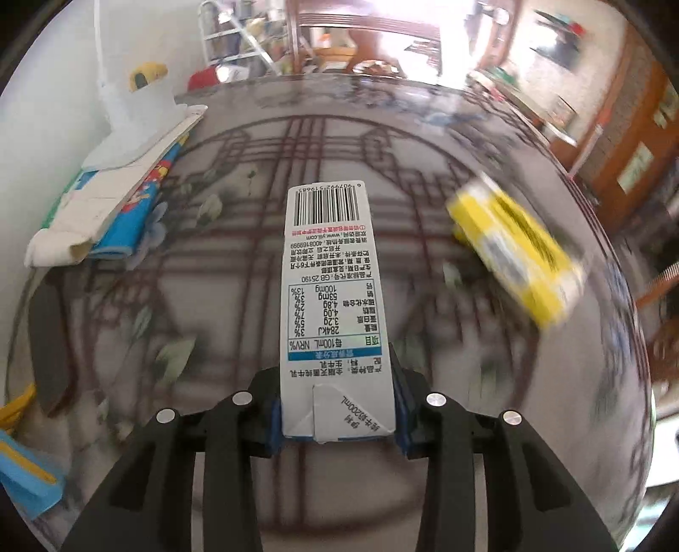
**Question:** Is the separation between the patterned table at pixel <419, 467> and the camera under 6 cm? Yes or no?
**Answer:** No.

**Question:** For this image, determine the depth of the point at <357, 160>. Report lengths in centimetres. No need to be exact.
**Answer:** 25 cm.

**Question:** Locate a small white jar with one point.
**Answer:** I can't tell, because I don't see any small white jar.

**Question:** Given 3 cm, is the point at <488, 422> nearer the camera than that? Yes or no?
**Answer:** No.

